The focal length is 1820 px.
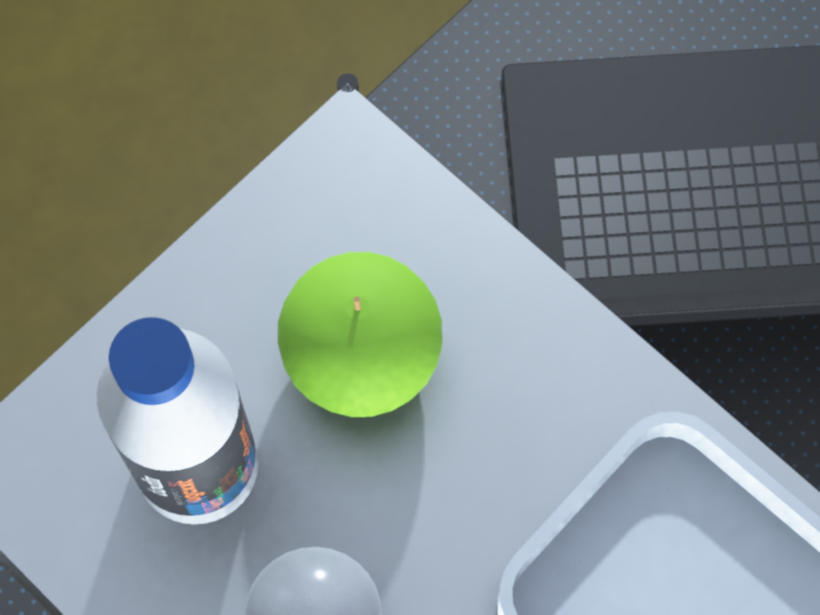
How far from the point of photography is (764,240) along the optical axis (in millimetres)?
1529

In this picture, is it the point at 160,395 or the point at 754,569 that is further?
the point at 754,569

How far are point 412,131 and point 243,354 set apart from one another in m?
0.782

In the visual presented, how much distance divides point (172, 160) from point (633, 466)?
152.8cm

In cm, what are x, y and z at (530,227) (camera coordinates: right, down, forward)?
(10.2, -6.8, 153.5)

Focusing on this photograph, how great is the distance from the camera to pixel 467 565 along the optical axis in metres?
0.787

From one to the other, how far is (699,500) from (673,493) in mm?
12

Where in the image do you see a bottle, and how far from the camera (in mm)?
[178, 421], 684 mm

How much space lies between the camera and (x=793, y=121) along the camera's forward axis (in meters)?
1.568

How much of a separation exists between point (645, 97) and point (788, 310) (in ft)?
1.096

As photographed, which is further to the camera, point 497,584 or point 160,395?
point 497,584

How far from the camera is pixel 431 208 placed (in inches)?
33.29

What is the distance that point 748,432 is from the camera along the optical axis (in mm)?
807

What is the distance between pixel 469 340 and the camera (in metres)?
0.823

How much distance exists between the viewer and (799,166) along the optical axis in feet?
5.095

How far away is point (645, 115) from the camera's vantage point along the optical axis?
1.571 meters

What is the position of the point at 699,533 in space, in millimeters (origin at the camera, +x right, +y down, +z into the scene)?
(125, 98, 788)

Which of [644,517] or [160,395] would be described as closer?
[160,395]
